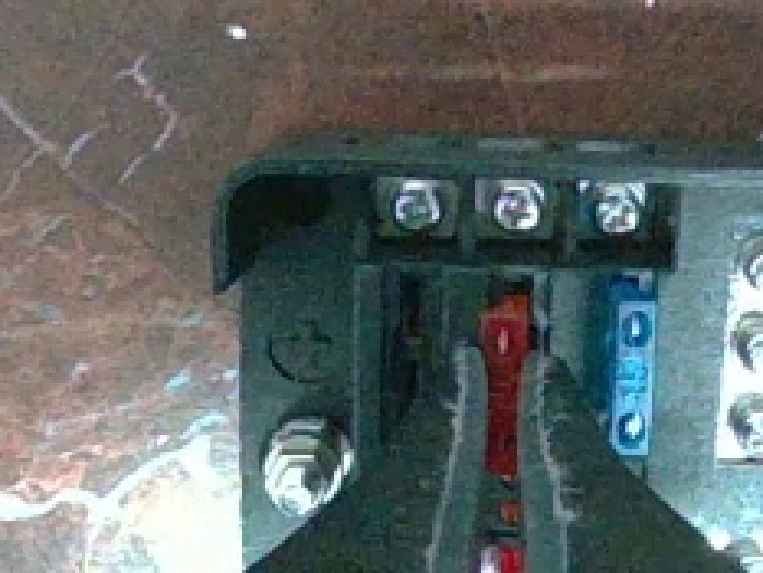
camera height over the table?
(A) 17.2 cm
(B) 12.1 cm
(A) 17.2 cm

